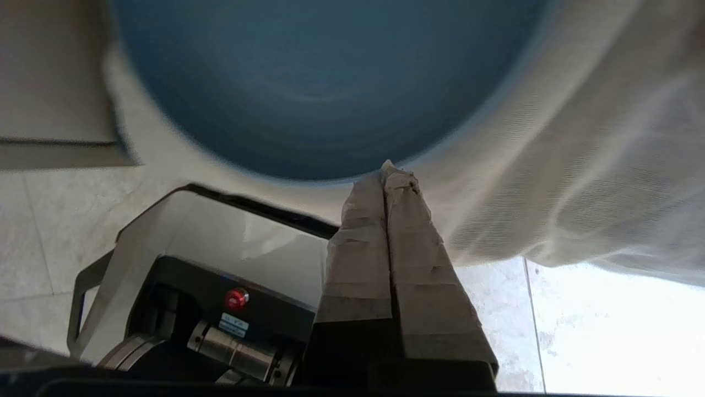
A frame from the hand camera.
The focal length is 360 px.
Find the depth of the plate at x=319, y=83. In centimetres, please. 17.6 centimetres.
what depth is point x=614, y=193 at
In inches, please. 6.0 inches.
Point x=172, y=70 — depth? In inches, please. 7.0 inches.
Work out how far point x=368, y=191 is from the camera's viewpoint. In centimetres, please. 11.7 centimetres.
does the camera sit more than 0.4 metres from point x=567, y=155 No.
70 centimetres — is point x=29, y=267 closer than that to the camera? No.
